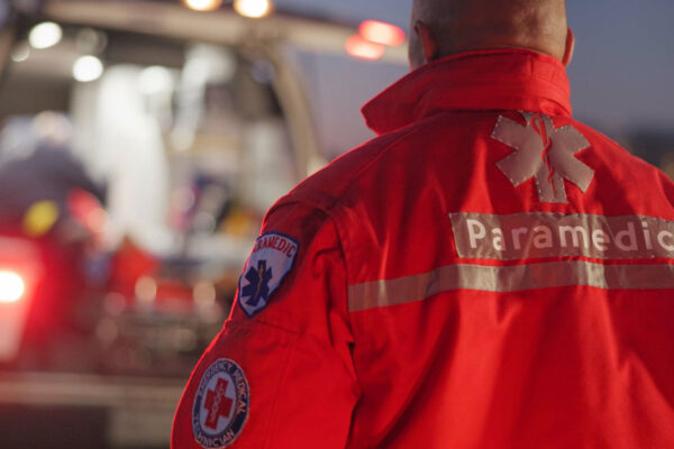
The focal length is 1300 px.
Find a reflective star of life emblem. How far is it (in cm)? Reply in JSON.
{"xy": [543, 155], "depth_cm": 139.0}
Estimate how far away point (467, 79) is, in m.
1.39
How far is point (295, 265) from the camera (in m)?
1.33
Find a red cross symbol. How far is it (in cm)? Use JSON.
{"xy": [217, 404], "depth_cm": 132.9}
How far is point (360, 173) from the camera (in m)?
1.36
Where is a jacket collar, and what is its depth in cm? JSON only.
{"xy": [472, 89], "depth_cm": 139.0}
